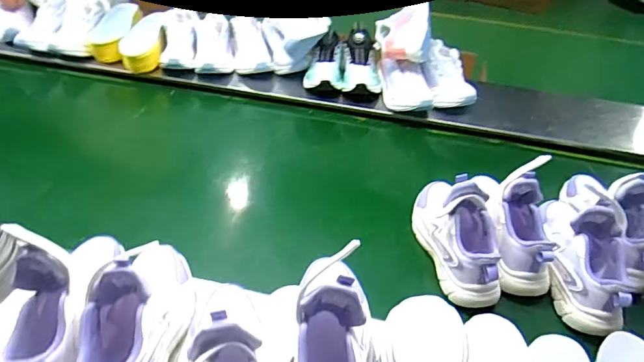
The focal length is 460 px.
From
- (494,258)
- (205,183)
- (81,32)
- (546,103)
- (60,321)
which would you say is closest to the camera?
(60,321)

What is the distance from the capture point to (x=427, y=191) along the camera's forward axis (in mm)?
824

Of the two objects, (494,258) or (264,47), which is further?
(264,47)

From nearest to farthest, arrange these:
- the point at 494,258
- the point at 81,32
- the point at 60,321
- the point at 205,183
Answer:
the point at 60,321 → the point at 494,258 → the point at 205,183 → the point at 81,32

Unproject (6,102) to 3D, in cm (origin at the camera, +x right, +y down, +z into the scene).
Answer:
(-78.8, -19.6, 113.9)

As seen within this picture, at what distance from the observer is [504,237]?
0.705 m

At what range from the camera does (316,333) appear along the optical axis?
1.639 feet

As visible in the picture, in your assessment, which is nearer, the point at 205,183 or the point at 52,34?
the point at 205,183

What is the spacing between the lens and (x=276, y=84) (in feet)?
3.850

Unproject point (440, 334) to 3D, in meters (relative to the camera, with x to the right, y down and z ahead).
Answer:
(0.133, 0.173, 0.514)

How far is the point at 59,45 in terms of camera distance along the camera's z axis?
1.191 m

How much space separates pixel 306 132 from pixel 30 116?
657 mm

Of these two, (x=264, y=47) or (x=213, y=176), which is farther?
(x=264, y=47)

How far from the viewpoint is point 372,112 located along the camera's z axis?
111.1 cm

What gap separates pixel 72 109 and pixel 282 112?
20.17 inches

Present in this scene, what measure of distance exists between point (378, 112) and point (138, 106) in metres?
0.590

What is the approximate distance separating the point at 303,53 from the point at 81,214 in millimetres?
594

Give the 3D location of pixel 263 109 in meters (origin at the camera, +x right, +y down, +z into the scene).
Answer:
(-0.147, -0.182, 1.156)

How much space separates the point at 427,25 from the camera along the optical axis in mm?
1033

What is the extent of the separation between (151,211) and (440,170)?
620 mm

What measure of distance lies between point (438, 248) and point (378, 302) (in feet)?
0.420

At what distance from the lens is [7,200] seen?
32.44 inches

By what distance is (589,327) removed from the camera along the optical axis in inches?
25.09
